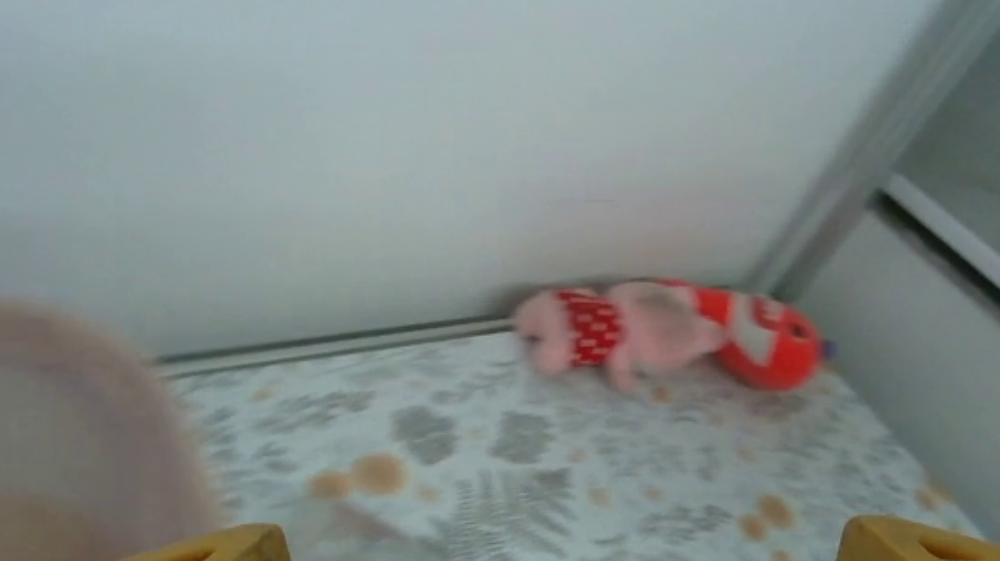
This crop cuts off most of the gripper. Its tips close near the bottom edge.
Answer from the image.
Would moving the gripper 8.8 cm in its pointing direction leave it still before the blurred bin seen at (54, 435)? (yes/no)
Yes
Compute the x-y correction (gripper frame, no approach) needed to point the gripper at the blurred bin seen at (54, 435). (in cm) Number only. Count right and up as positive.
(-17.2, -7.8)
